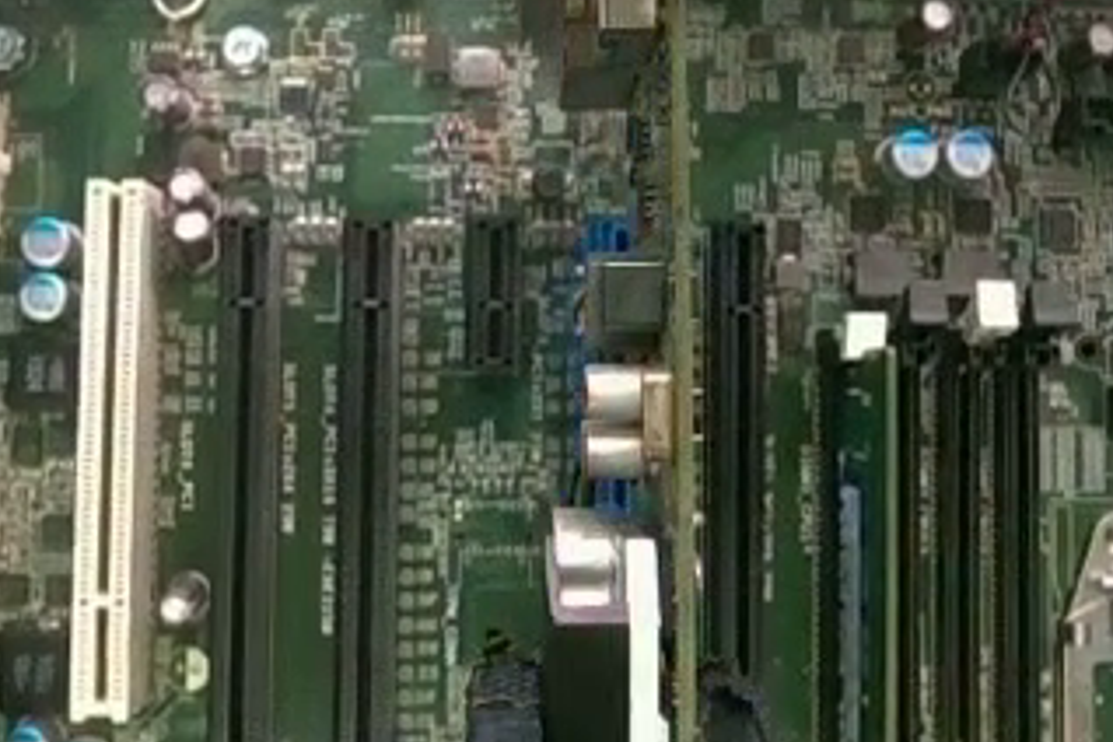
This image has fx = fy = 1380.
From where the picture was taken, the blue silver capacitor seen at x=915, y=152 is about 23.1 cm away.
